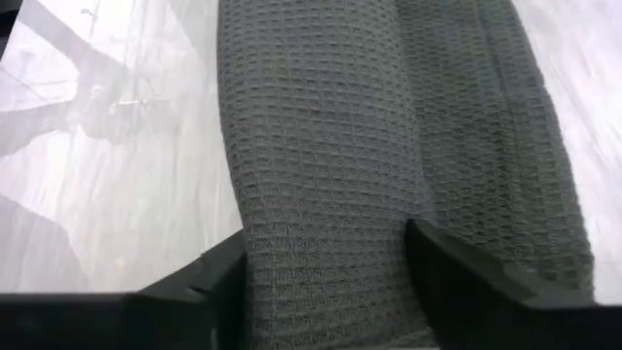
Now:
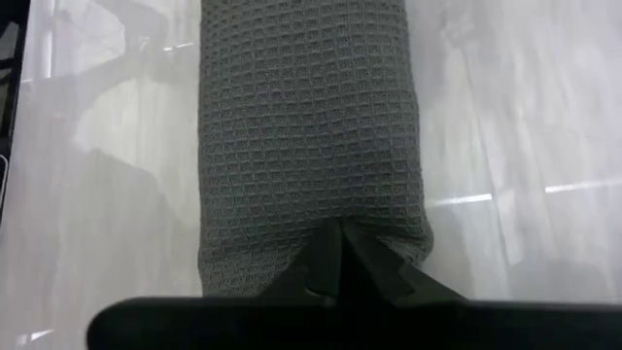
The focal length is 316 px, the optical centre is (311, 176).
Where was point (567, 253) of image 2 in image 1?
out of view
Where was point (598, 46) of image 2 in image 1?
out of view
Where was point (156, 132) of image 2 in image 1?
[180, 154]
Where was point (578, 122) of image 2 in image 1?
out of view
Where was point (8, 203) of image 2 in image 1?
out of view
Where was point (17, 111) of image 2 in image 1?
out of view
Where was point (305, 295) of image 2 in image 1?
on the gripper
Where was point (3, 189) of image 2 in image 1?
out of view
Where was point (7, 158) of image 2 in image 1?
out of view
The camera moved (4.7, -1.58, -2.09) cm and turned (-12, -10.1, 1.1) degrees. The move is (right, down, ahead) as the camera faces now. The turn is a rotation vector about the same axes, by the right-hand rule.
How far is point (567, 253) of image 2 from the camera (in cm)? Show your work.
Match in image 1: out of view, so can't triangulate
Depth by eye: about 10.2 cm
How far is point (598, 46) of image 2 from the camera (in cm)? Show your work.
Match in image 1: out of view, so can't triangulate
Depth by eye: about 11.1 cm
